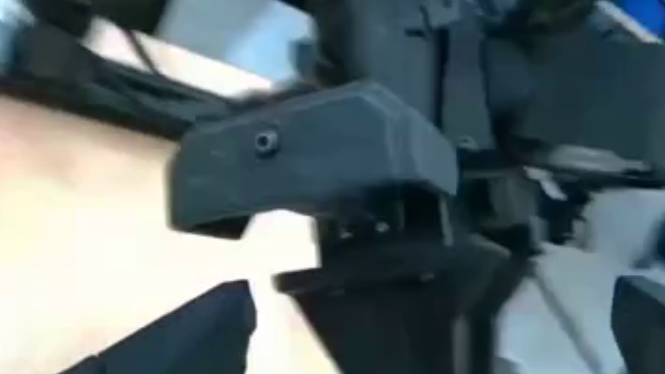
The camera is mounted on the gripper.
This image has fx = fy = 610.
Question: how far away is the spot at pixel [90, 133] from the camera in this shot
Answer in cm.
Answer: 47.2

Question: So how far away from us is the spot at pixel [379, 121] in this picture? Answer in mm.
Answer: 100

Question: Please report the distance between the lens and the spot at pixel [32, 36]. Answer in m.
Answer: 0.453

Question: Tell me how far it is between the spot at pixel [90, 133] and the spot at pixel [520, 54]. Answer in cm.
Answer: 38.4

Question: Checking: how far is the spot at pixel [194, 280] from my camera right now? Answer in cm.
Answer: 41.1

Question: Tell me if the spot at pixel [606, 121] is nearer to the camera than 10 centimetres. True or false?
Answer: False

